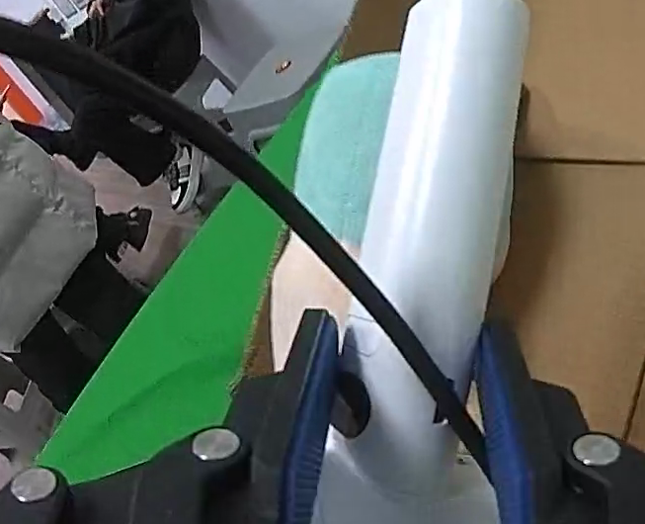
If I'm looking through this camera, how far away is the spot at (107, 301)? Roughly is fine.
Roughly 1.31 metres from the viewpoint.

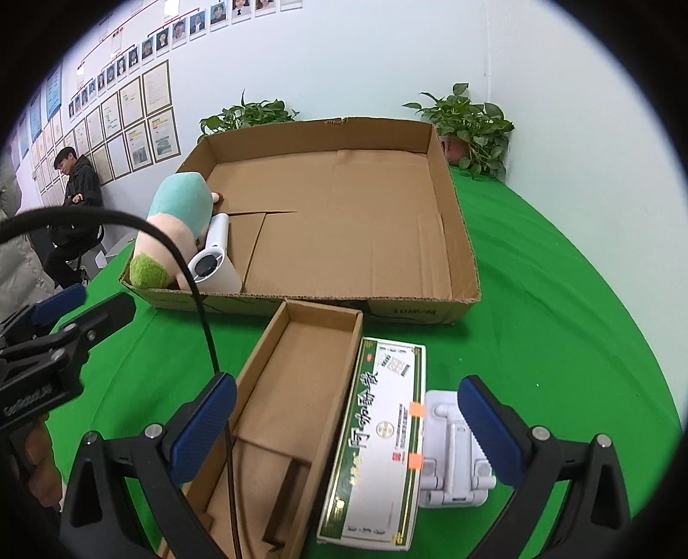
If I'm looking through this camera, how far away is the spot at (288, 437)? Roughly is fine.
Roughly 0.18 metres from the viewpoint.

